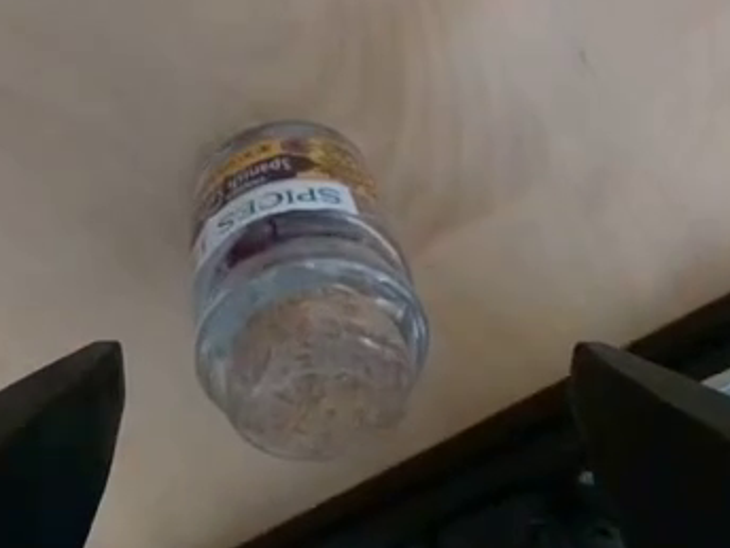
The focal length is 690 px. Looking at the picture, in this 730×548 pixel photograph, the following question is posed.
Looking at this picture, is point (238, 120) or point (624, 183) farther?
point (624, 183)

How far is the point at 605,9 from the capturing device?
13.9cm

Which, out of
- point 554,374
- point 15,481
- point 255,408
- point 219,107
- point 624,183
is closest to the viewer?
point 15,481

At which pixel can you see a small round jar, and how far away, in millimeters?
(302, 281), 102 millimeters

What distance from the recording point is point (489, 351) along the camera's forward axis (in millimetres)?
190

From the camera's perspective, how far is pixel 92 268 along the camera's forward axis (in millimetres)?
150

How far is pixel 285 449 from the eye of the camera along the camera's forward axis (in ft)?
0.361

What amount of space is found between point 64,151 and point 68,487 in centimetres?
7.7

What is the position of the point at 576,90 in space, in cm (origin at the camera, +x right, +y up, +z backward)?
(4.4, 3.9, -14.8)

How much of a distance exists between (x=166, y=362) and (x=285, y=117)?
72mm

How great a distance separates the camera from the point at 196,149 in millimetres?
139

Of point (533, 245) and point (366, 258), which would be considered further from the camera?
point (533, 245)

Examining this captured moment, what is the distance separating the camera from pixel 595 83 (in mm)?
148

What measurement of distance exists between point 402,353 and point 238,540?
14.4cm

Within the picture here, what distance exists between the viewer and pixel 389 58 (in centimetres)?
13.6

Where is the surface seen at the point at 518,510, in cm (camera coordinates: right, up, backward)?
(3.9, -6.0, -18.3)

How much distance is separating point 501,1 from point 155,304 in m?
0.100

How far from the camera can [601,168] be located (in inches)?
6.35
